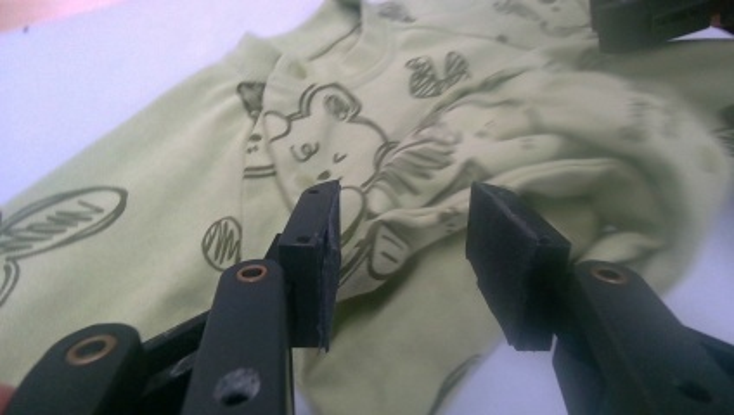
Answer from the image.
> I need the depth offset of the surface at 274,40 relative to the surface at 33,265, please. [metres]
About 0.080 metres.
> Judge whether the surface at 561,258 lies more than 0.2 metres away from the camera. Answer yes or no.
No.
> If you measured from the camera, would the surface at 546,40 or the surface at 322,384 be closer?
The surface at 322,384.
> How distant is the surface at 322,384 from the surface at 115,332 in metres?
About 0.077 metres.
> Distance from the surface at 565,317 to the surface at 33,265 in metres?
About 0.168 metres.
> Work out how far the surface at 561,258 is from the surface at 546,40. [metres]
About 0.233 metres.
